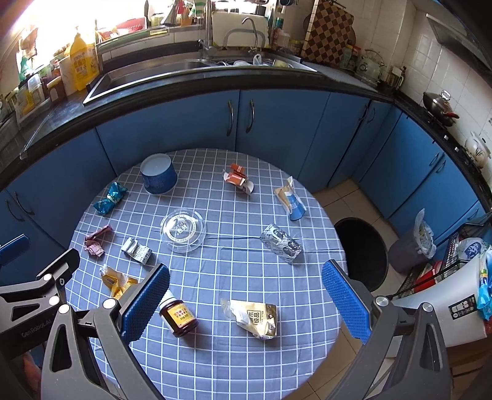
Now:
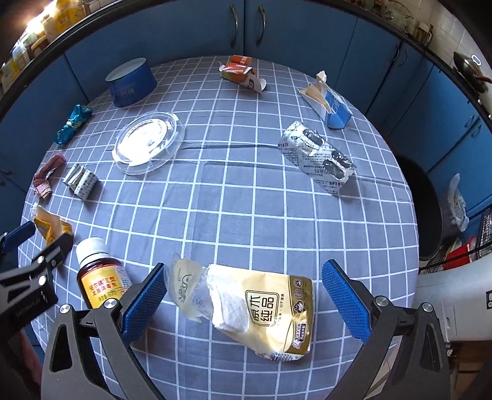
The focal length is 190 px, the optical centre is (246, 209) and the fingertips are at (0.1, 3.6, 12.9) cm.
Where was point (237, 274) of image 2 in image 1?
[243, 303]
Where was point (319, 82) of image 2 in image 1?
[287, 187]
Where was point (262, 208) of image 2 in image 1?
[252, 273]
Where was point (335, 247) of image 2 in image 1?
[288, 290]
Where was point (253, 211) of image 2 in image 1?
[247, 274]
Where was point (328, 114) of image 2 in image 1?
[290, 214]
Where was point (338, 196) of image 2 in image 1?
[291, 264]
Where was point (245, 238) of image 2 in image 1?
[244, 288]
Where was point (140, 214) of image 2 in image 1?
[187, 276]
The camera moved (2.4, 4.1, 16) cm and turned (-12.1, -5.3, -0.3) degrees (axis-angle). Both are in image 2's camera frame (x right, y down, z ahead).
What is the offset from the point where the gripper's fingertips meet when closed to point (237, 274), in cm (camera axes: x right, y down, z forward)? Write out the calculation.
Match in image 1: (243, 303)
Lens distortion: small
Corrected for the turn = (243, 303) rotated by (12.1, 5.3, 0.3) degrees = (260, 257)
Parallax in x = 260 − 237 = 23 px
Pixels from centre = 260 − 246 = 14 px
Depth = (focal length × move right − pixels from centre × move ahead) / parallax = (190 × 2.4 − 14 × 16) / 23 = (456 − 224) / 23 = 232 / 23 = 10.1 cm
Right of the camera = (x − centre x) × depth / focal length = (237 − 246) × 10.1 / 190 = -0.5 cm
Down from the camera = (y − centre y) × depth / focal length = (274 − 209) × 10.1 / 190 = 3.5 cm
Offset = (right, down, depth) − fingertips = (-0.5, 3.5, 10.1) − (0.1, 3.6, 12.9) = (-0.6, -0.1, -2.8) cm
If I closed now, would that point be between the fingertips? maybe
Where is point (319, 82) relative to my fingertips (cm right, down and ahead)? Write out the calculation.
Match in image 1: (287, 187)
Lens distortion: too large to triangulate
Depth ≈ 19.6 cm
Right of the camera ≈ 9.6 cm
Down from the camera ≈ -16.7 cm
Offset = (right, down, depth) − fingertips = (9.6, -16.7, 19.6) − (0.1, 3.6, 12.9) = (9.5, -20.3, 6.7) cm
If I closed now, would that point be between the fingertips? no
